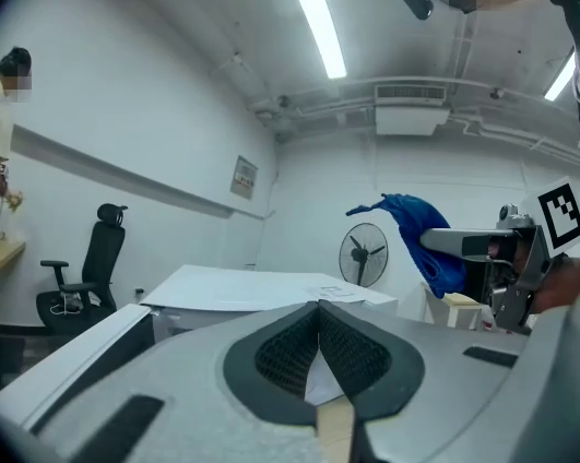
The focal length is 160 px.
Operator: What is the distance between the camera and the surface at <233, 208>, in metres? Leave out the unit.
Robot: 2.33
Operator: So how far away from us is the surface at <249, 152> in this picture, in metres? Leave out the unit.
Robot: 2.42
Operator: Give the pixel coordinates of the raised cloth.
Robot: <411, 227>
